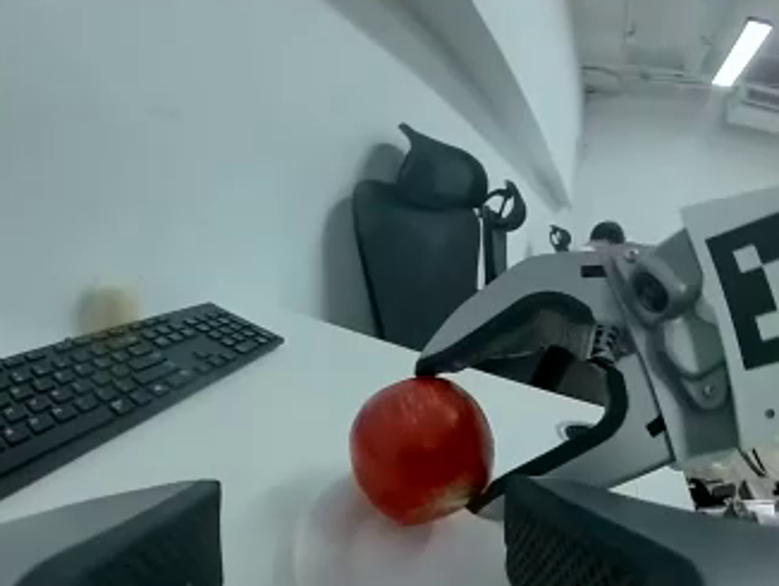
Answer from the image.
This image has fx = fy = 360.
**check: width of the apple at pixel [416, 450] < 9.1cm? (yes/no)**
yes

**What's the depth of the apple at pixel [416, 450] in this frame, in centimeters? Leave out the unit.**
15.8

